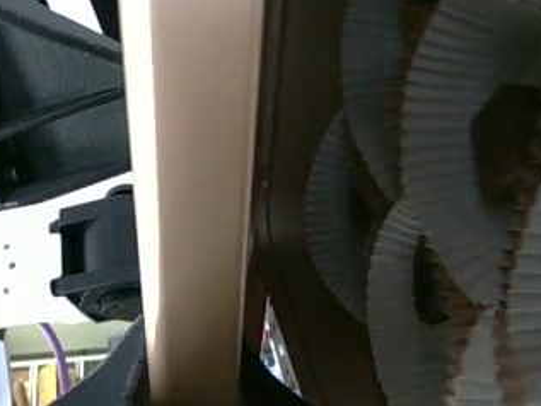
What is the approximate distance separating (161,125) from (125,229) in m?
0.39

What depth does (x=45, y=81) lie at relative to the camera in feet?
0.64

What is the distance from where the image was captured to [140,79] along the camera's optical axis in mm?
69

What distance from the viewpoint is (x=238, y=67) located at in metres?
0.07

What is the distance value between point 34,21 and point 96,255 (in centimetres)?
27.8

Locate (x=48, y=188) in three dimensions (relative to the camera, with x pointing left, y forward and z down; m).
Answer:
(0.071, 0.209, -0.005)

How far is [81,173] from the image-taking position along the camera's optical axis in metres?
0.21

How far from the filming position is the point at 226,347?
0.09 metres

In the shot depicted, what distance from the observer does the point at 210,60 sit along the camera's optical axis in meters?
0.07

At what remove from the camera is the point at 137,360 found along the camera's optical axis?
0.11 meters

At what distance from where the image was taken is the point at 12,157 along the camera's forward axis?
0.21m

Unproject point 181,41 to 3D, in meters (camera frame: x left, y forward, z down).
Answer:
(0.009, 0.067, -0.016)

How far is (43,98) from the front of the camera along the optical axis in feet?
0.65

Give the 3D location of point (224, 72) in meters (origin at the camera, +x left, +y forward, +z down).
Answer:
(0.005, 0.069, -0.013)
